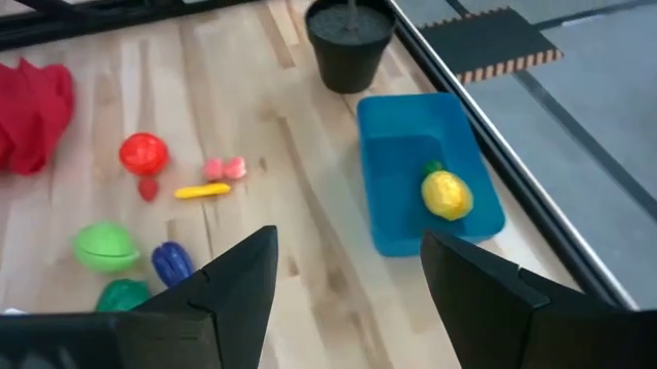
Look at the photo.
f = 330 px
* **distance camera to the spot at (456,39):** 1.771 m.
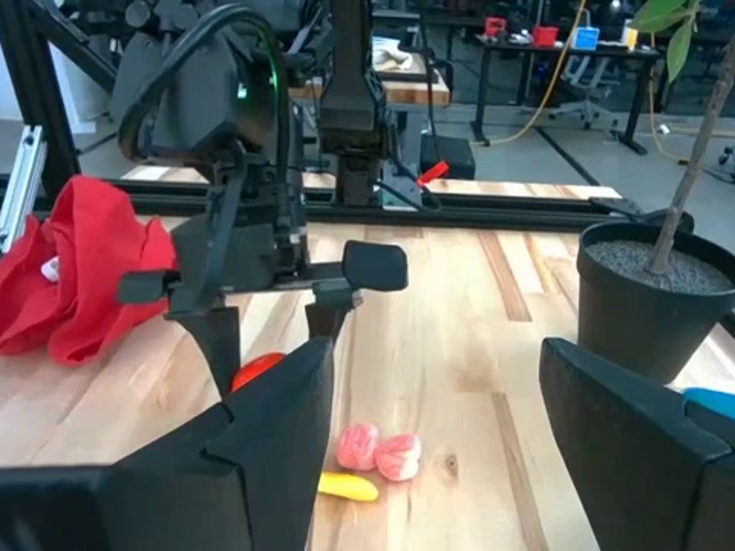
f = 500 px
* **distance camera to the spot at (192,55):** 0.237 m.
